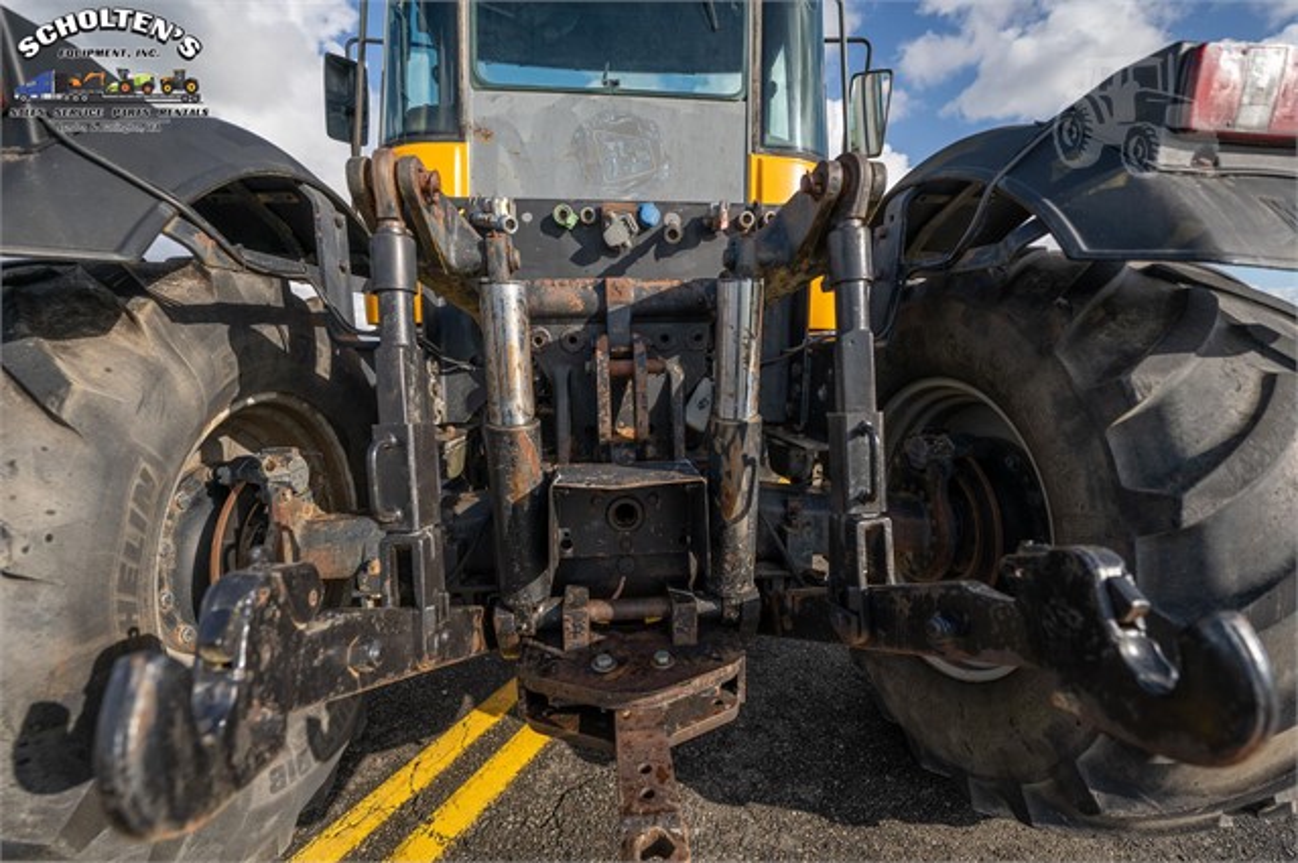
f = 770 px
[request] Estimate, in the real 3D scene, the distance from point x=1043, y=386 to the wheel rim seen at x=974, y=492.
[reply] 0.39m.
[request] Would you say the wheel rim seen at x=974, y=492 sits under 3.8m away from the camera?
[reply] Yes.
[request] Give me the depth of the side mirror seen at x=344, y=98.
[reply] 2.97m.
